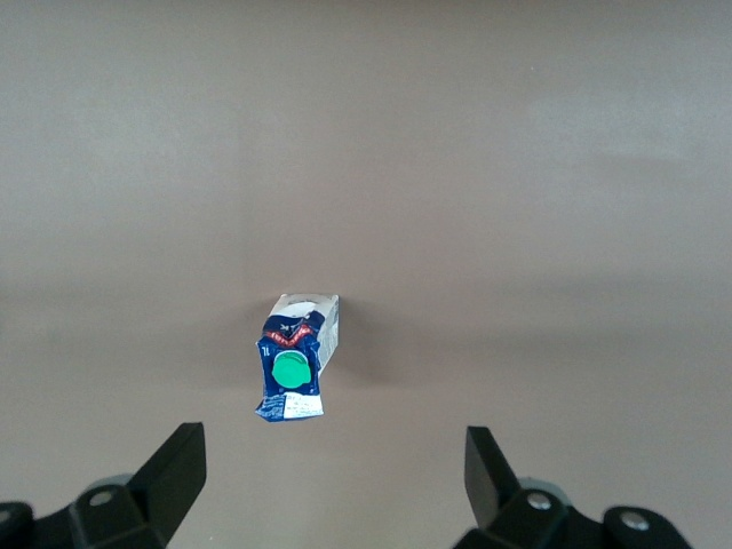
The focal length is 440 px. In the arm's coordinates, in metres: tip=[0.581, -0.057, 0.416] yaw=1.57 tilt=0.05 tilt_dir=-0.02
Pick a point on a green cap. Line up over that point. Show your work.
Green cap: pixel (291, 371)
Going straight down, the gripper lands at: (357, 268)
Gap right in the image ≈ -0.058 m
Gap up in the image ≈ -0.063 m
Image right, in the arm's axes = (cos(yaw), sin(yaw)) = (cos(1.57), sin(1.57)) = (0.001, 1.000)
Image up, in the arm's axes = (-sin(yaw), cos(yaw)) = (-1.000, 0.001)
Move = gap right × image right + gap up × image up = -0.058 × (0.001, 1.000) + (-0.063) × (-1.000, 0.001) = (0.063, -0.058) m
Goal = tip + move = (0.581, -0.057) + (0.063, -0.058) = (0.644, -0.115) m
Length of the move = √(0.063² + (-0.058)²) = 0.086 m
Lined up already (within 0.02 m)? 0.086 ≥ 0.02, so no
